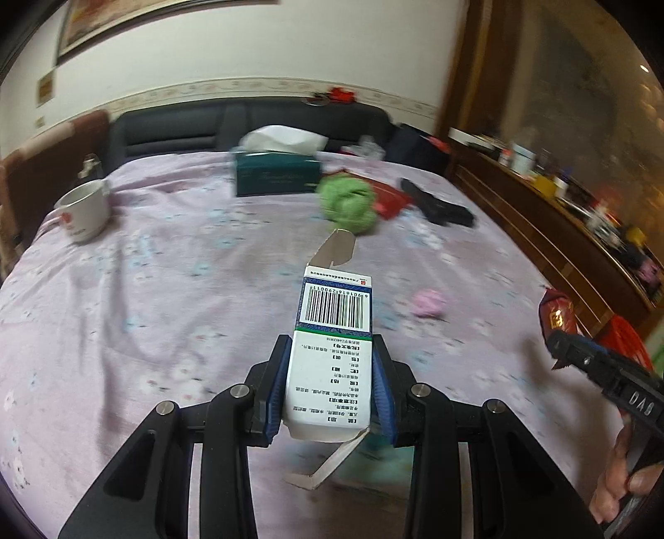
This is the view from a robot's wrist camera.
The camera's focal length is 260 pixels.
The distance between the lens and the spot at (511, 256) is 36.0cm.
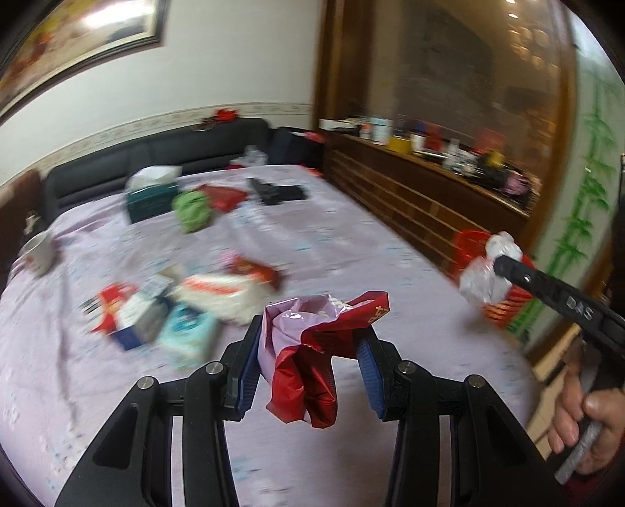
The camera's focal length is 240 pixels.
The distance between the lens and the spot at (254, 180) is 57.8cm.
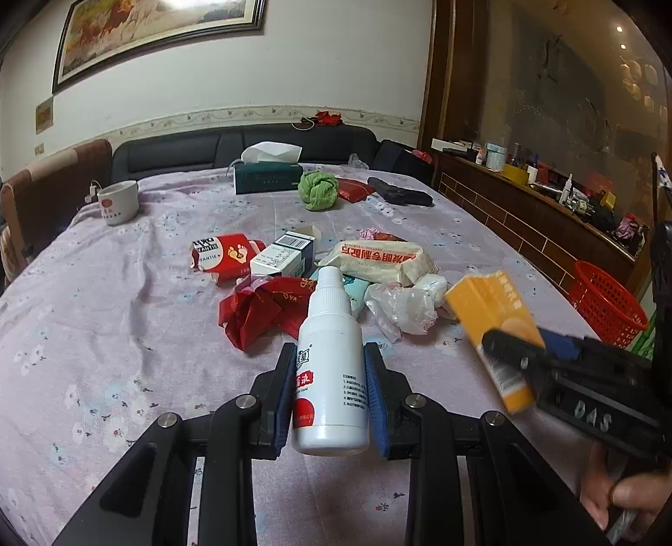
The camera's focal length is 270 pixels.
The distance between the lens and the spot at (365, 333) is 22.0cm.
